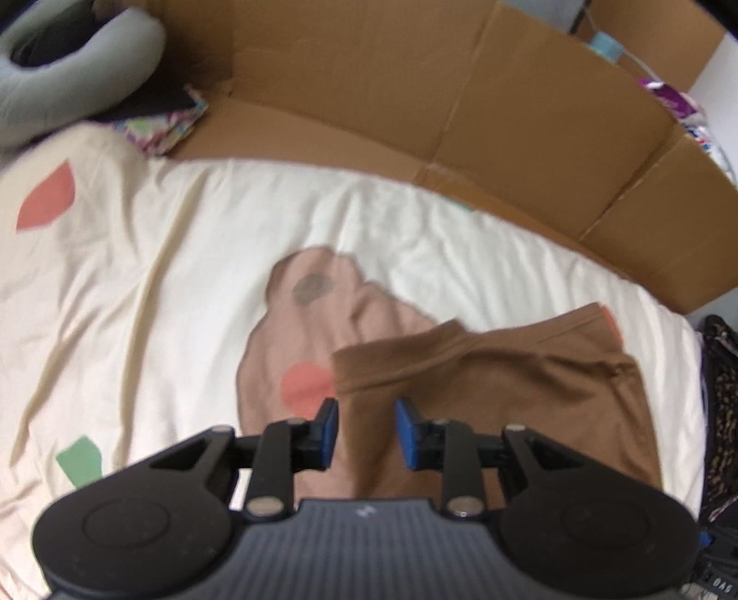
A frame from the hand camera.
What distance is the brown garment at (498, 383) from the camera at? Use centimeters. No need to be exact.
Estimated at 23cm.
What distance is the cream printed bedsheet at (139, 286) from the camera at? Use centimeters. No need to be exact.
Estimated at 22cm.
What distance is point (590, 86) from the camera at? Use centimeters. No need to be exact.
Estimated at 21cm.
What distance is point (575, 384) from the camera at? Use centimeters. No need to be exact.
Estimated at 24cm.
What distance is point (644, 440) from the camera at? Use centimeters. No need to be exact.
Estimated at 22cm.
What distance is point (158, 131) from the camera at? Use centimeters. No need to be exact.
Estimated at 29cm.
